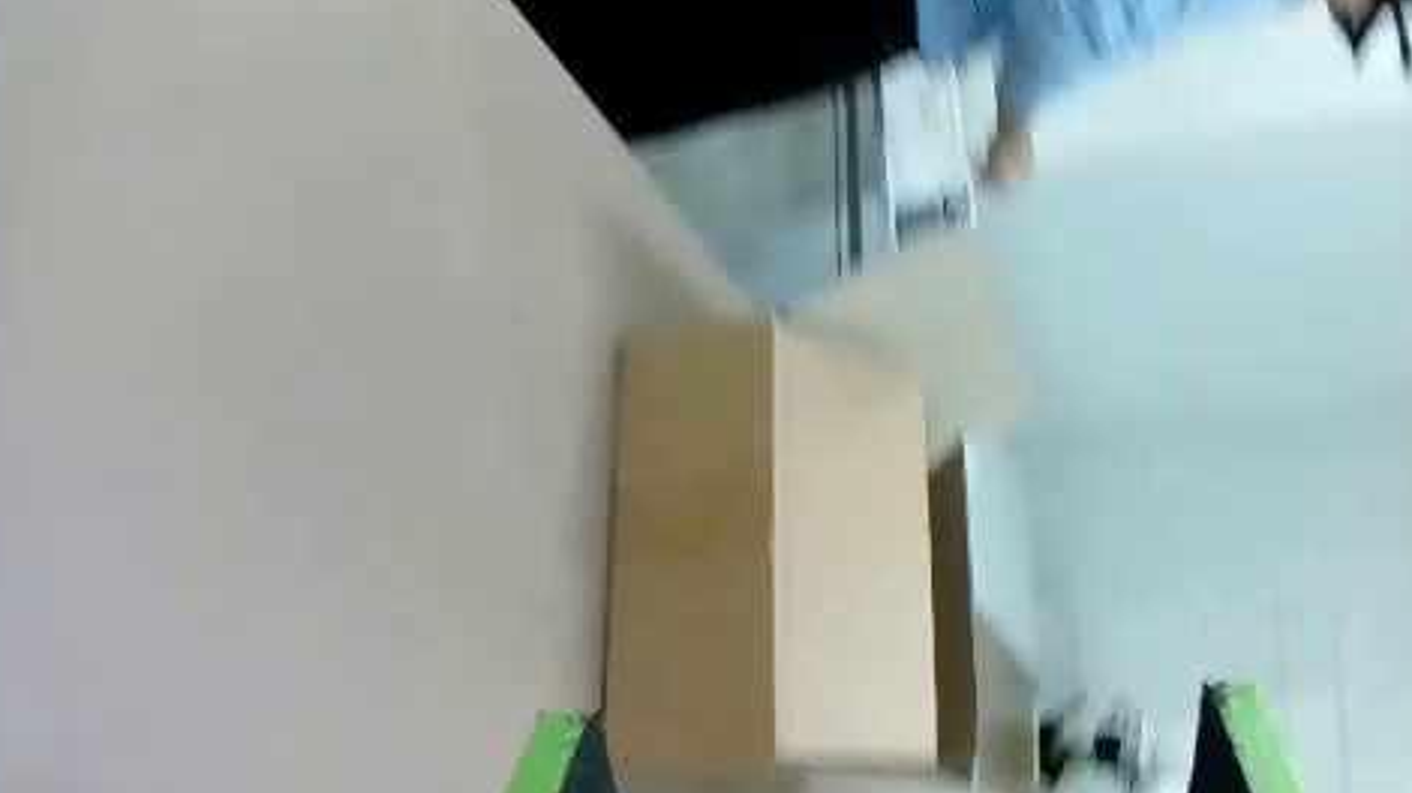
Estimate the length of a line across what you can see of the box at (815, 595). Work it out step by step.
Real span: about 27.7 cm
Edges: (809, 766), (827, 298)
Span in the image = sqrt((827 - 809)^2 + (766 - 298)^2) = 468 px
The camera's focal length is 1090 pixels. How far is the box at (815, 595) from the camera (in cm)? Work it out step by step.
Depth = focal length * real span / span in the image = 1090 * 27.7 / 468 = 64.5 cm
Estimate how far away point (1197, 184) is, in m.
2.259
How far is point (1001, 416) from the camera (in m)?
0.865
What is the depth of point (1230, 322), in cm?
284.1
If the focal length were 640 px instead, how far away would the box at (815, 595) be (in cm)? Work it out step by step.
Depth = focal length * real span / span in the image = 640 * 27.7 / 468 = 37.9 cm
